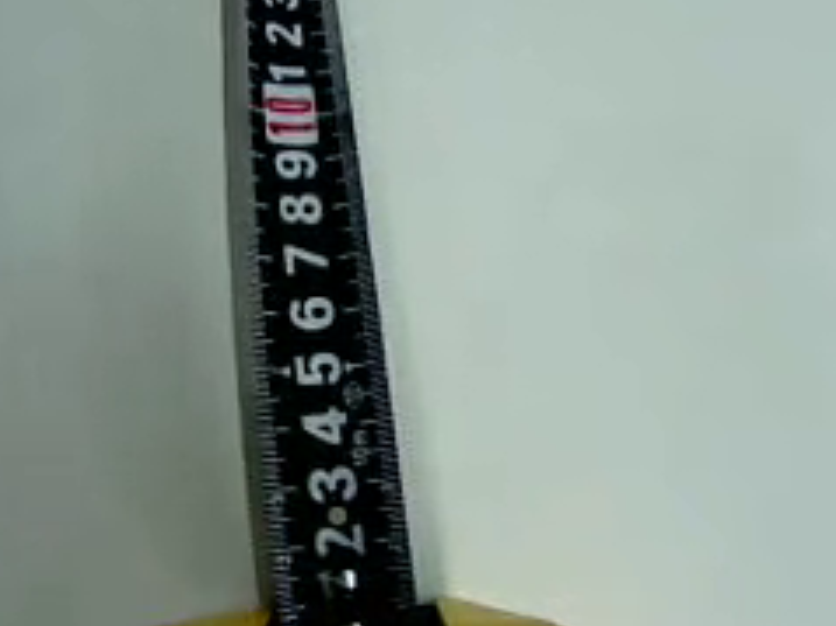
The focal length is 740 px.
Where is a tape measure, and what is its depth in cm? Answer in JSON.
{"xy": [316, 372], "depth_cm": 12.5}
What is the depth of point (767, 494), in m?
0.13
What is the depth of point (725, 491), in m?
0.13
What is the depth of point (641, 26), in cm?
16.1
